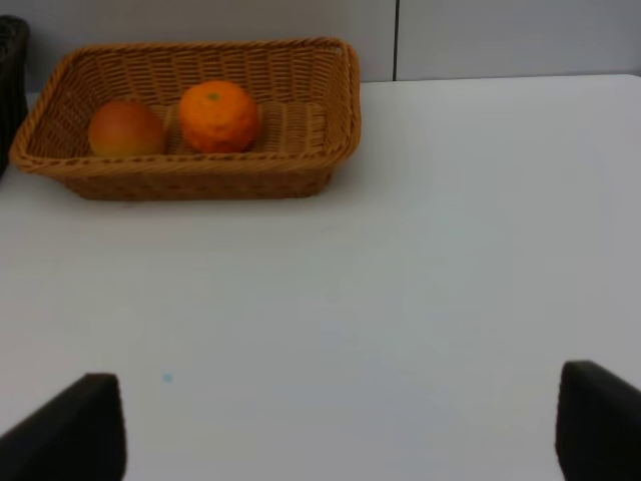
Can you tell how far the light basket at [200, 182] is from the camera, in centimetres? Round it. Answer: 53 cm.
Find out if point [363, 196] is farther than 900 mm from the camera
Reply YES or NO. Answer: NO.
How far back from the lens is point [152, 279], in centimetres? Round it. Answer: 50 cm.
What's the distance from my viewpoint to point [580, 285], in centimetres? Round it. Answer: 48 cm.
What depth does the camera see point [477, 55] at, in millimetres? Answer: 668 mm.
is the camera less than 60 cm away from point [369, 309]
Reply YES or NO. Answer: YES.
